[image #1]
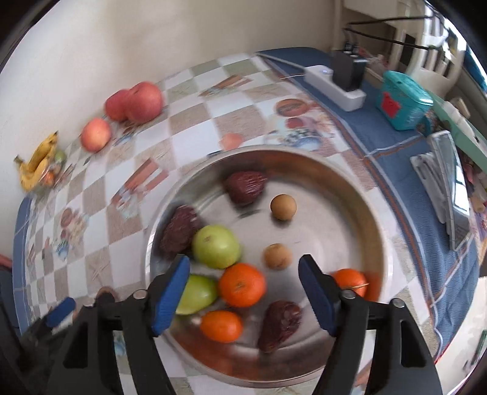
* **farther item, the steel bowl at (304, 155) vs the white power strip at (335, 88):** the white power strip
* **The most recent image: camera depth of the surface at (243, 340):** 14.3 cm
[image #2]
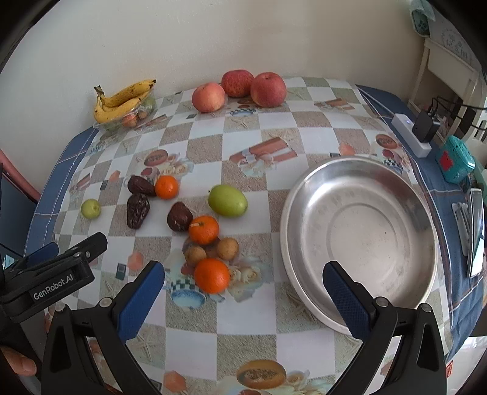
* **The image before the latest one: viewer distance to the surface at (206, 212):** 19.3 cm
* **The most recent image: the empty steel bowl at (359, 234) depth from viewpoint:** 20.1 cm
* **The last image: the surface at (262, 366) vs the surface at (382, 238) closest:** the surface at (262, 366)
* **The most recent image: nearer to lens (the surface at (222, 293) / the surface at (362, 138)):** the surface at (222, 293)
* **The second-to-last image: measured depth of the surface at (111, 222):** 21.0 cm
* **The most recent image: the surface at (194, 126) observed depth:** 32.4 cm
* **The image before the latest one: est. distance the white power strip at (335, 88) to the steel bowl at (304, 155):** 16.6 cm
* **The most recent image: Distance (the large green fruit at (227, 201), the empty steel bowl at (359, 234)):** 16.9 cm
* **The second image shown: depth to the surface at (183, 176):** 27.7 cm
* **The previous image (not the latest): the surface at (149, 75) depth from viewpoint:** 31.2 cm
